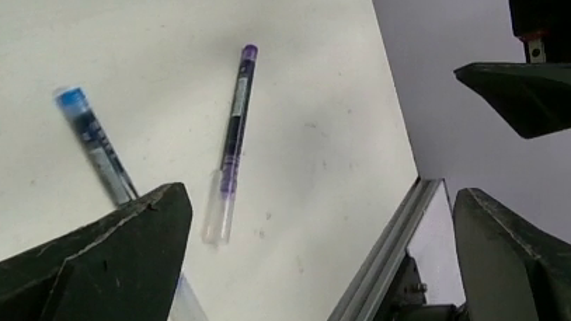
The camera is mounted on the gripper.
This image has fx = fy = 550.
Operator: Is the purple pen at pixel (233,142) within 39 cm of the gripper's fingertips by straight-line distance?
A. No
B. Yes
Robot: B. Yes
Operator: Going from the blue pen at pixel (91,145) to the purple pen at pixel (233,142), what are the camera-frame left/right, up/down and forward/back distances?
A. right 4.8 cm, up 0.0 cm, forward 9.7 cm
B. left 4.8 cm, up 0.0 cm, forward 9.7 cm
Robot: A. right 4.8 cm, up 0.0 cm, forward 9.7 cm
